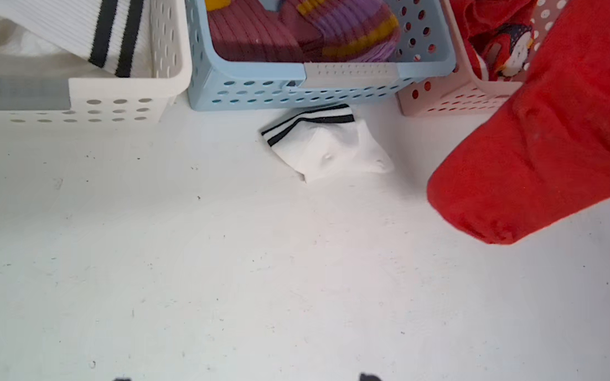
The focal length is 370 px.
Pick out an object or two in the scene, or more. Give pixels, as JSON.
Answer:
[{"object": "white basket", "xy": [125, 99]}, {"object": "blue basket", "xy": [242, 89]}]

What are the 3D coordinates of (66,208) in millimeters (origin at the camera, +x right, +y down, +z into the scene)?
(-160, 11, 227)

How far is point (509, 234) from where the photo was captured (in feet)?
0.912

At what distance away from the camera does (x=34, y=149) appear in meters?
0.224

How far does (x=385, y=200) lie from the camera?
1.194ft

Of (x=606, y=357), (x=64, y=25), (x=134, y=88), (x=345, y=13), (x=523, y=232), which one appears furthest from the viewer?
(x=606, y=357)

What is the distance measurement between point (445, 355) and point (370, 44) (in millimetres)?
264

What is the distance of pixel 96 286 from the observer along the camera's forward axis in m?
0.227

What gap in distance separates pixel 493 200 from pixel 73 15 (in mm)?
293

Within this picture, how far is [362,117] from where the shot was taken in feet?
1.224

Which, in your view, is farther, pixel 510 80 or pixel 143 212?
pixel 510 80

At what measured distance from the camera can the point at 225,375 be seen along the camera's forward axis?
256 mm

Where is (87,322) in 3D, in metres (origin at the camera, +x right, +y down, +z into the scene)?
(-0.140, 0.079, 0.221)

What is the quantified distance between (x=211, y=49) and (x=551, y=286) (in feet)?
1.425

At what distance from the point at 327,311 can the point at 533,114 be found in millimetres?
187

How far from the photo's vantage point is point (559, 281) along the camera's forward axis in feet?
1.512

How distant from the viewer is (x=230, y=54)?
29.6 cm

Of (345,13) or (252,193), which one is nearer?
(252,193)
